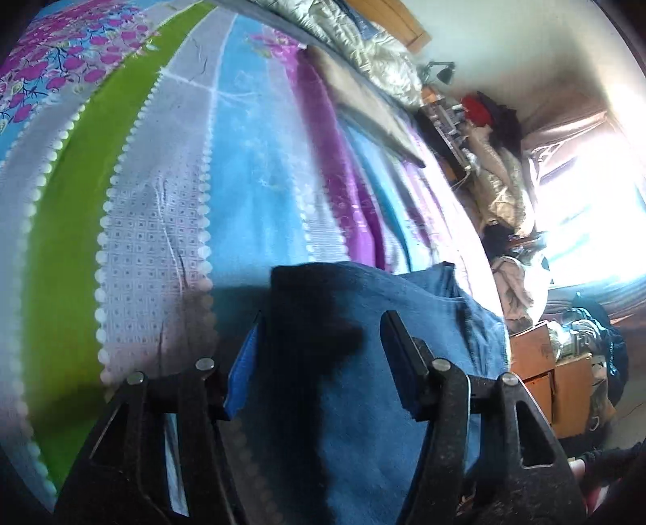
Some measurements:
I need to know which is nearer the camera, pixel (318, 71) or the striped bedsheet at (162, 210).

Should be the striped bedsheet at (162, 210).

What's the length of the vector from the striped bedsheet at (162, 210) to the crumpled quilt at (376, 49)?

My estimate is 148 centimeters.

Of the two, pixel (206, 72) and the crumpled quilt at (376, 49), which one is farther back?

It would be the crumpled quilt at (376, 49).

Please identify which of pixel (315, 326) and pixel (371, 225) is nearest the camera.

The closer one is pixel (315, 326).

In this picture, how far from the camera is pixel (529, 211)?

Somewhere near 131 centimeters.

Find out if pixel (303, 192) is farther than 50 centimeters from the camera
Return a boolean.

False

how far away is pixel (489, 325) from the camera in this shot

The depth is 39 centimeters.

